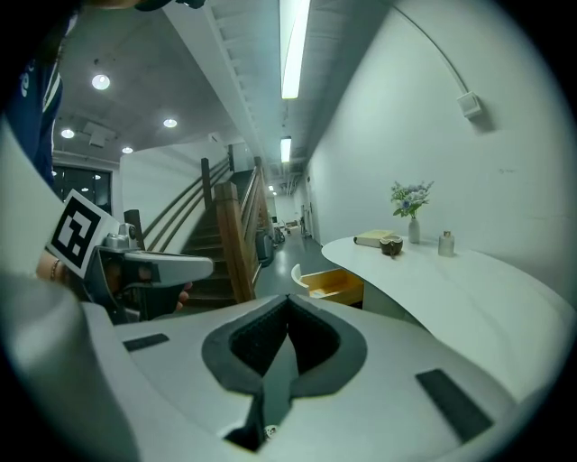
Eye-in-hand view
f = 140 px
Give the pixel coordinates of the drawer. Answer: (333,283)
